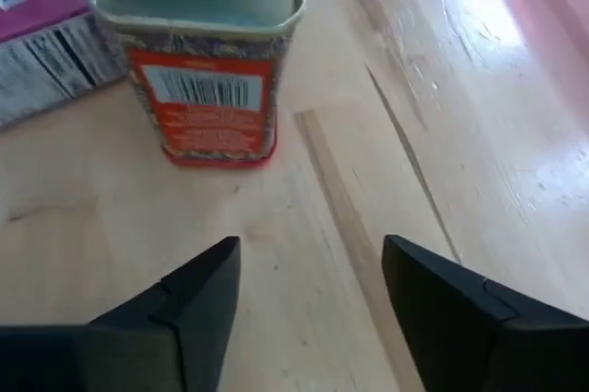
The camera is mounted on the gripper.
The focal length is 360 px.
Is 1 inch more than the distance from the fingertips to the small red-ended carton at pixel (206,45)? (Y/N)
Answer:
N
